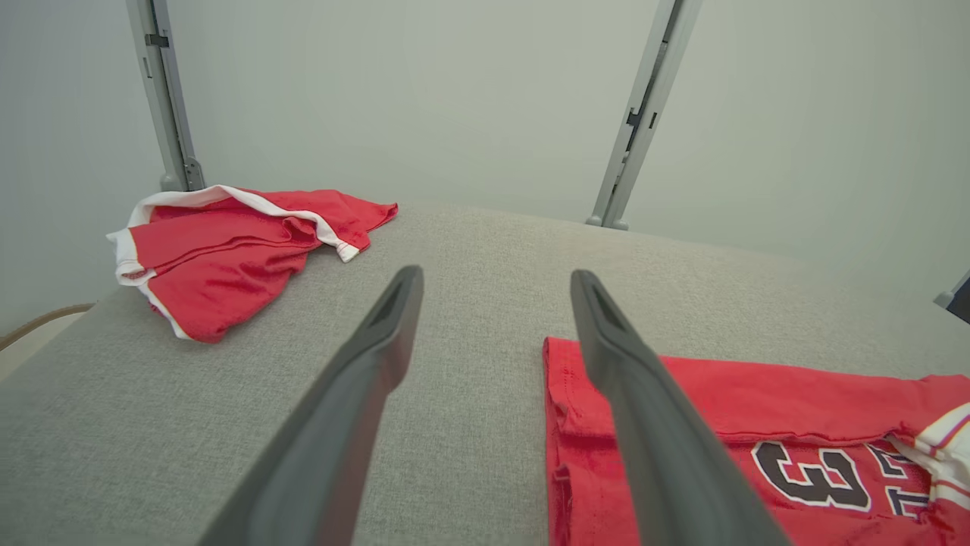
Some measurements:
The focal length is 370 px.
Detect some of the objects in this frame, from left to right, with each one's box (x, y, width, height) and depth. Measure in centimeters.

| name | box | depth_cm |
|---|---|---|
| red and white cloth | [107, 185, 290, 158] | 27.2 |
| grey metal post | [127, 0, 78, 191] | 69.9 |
| red and white cloth | [543, 337, 427, 209] | 24.9 |
| grey metal post | [587, 0, 115, 230] | 72.5 |

